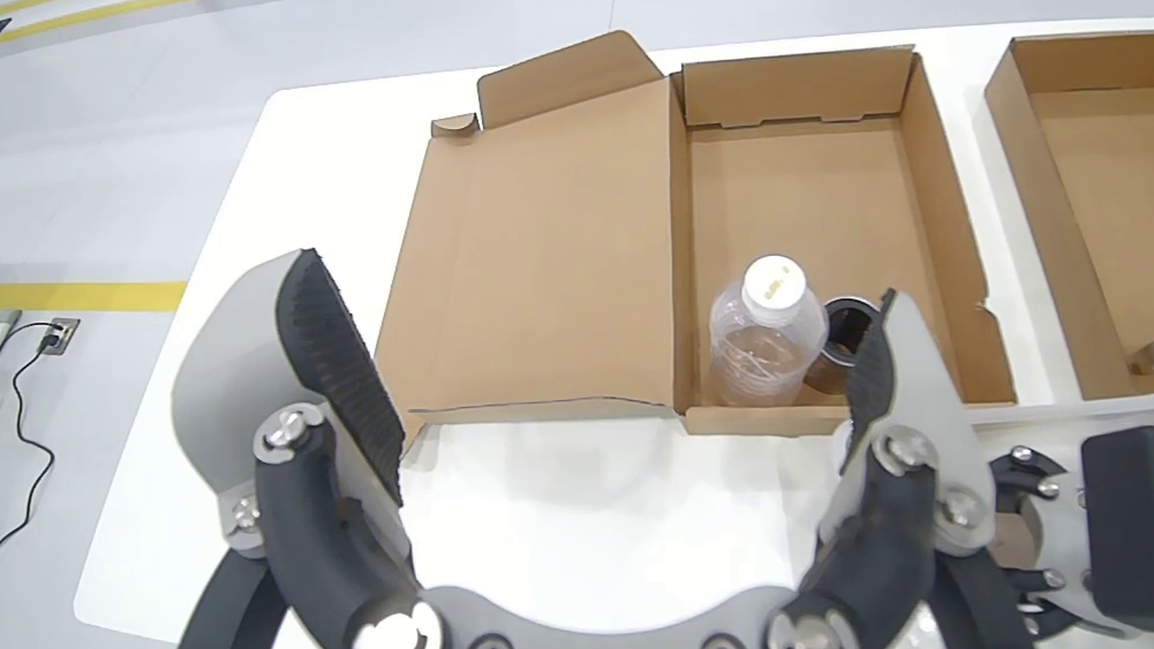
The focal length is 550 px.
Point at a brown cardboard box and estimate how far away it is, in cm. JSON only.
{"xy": [580, 224], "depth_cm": 47.0}
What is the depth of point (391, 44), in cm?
198.6
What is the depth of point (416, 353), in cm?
47.3
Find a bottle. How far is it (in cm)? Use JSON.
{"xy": [770, 325], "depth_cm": 28.4}
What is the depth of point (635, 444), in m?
0.428
